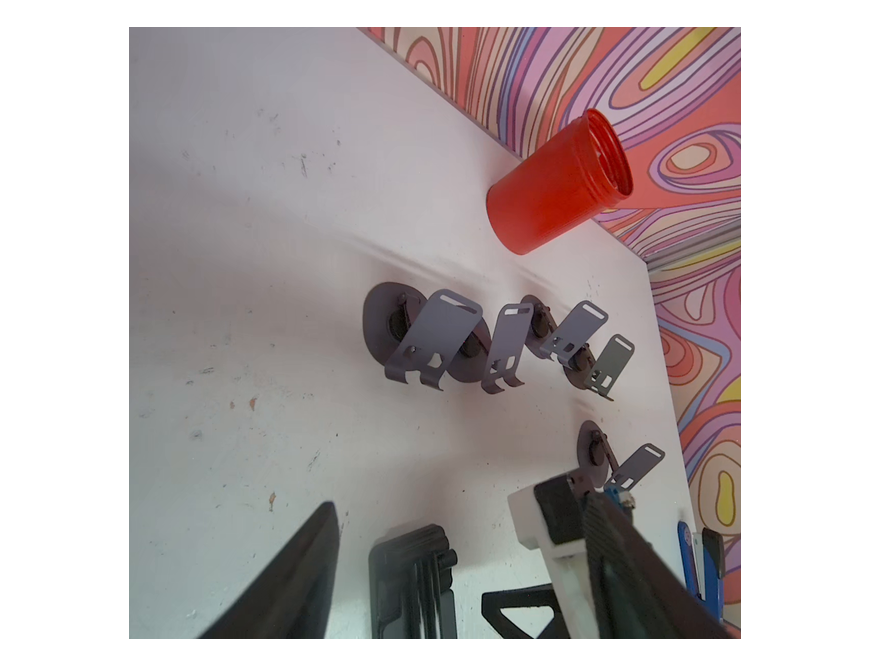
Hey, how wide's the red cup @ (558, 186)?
Approximately 0.101 metres.
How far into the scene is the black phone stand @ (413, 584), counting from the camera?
Approximately 0.259 metres.
